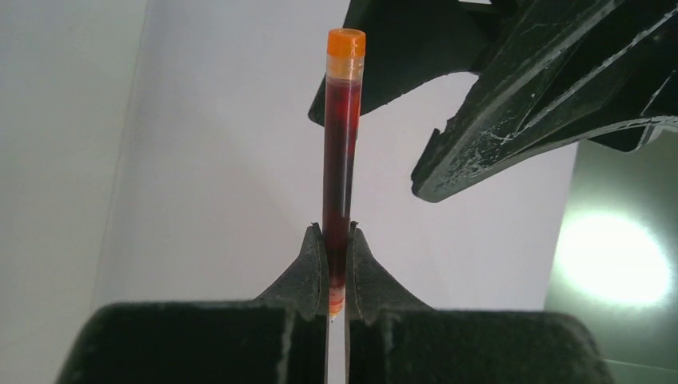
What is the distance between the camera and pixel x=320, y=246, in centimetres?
11.4 cm.
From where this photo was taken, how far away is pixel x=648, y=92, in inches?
4.6 in.
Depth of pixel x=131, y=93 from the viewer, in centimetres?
65.1 cm.
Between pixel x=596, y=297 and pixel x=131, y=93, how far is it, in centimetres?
160.0 cm.
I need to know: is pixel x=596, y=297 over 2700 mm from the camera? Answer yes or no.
No.
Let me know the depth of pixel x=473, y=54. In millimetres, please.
176 mm.
